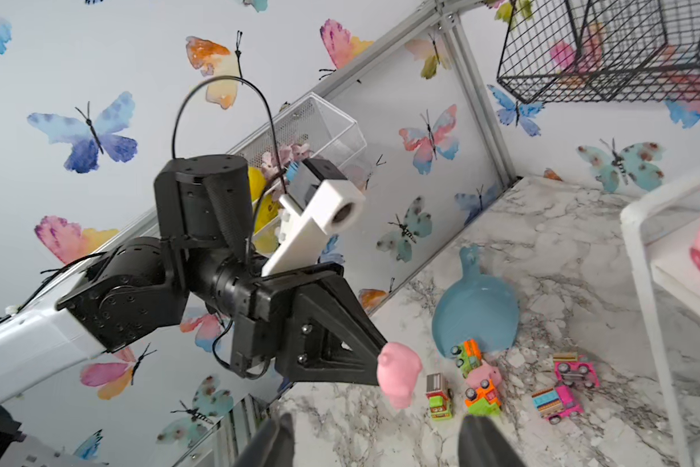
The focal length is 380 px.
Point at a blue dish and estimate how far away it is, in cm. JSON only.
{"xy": [478, 306], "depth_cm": 63.9}
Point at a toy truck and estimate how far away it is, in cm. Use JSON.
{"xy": [440, 399], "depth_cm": 53.5}
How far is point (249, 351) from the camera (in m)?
0.25
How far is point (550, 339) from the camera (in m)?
0.55
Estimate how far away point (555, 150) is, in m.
0.75
